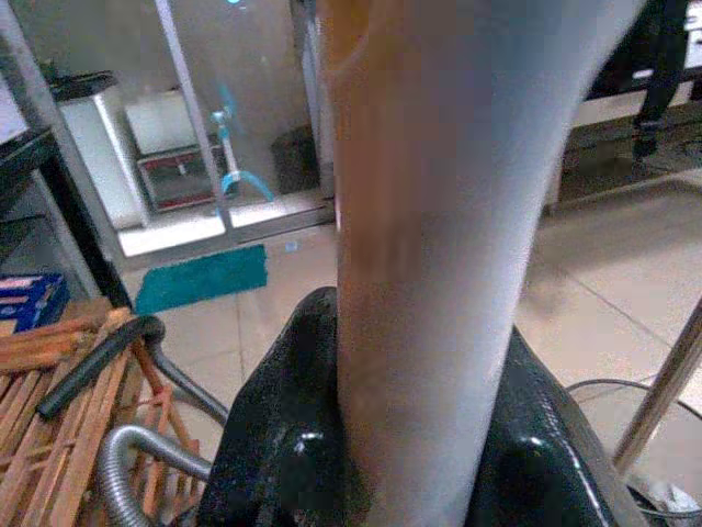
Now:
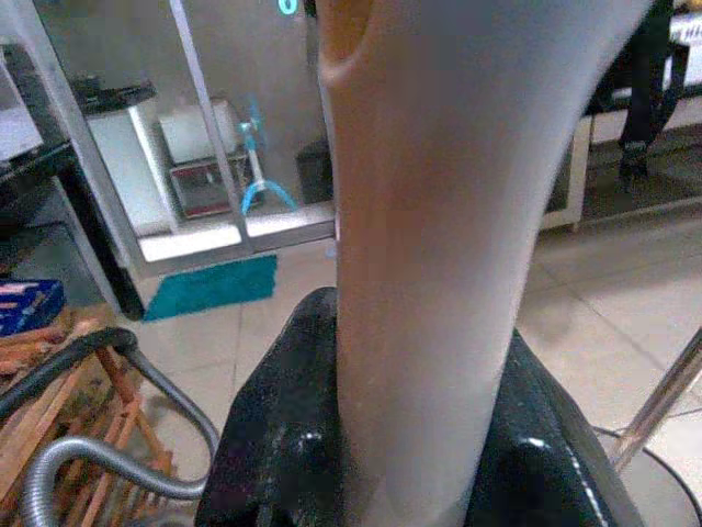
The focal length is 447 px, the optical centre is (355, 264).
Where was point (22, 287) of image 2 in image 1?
[27, 280]
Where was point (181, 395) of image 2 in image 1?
[195, 387]
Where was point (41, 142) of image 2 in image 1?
[25, 128]
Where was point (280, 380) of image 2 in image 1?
on the gripper
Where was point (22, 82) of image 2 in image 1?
[1, 64]
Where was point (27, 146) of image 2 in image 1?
[14, 133]
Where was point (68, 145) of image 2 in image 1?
[49, 133]
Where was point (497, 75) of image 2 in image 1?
on the gripper
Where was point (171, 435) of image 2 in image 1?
[192, 425]
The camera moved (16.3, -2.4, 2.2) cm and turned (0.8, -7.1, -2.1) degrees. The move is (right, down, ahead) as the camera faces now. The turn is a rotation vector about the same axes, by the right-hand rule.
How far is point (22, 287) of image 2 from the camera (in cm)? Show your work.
Same point in image 1: (27, 280)
Lens distortion: small
Corrected for the turn = (27, 280) rotated by (-0.8, 7.1, 2.1) degrees = (105, 275)
Shift in x = 105 - 22 = 83 px
Pixels from centre = 105 - 355 = -250 px
Depth = (focal length × move right - pixels from centre × move ahead) / shift = (447 × 16.3 - (-250) × 2.2) / 83 = (7286.1 - (-550)) / 83 = 7836.1 / 83 = 94.4 cm
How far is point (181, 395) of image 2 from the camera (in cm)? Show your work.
Same point in image 1: (195, 387)
Lens distortion: small
Corrected for the turn = (195, 387) rotated by (-0.8, 7.1, 2.1) degrees = (250, 384)
Shift in x = 250 - 181 = 69 px
Pixels from centre = 250 - 355 = -105 px
Depth = (focal length × move right - pixels from centre × move ahead) / shift = (447 × 16.3 - (-105) × 2.2) / 69 = (7286.1 - (-231)) / 69 = 7517.1 / 69 = 108.9 cm
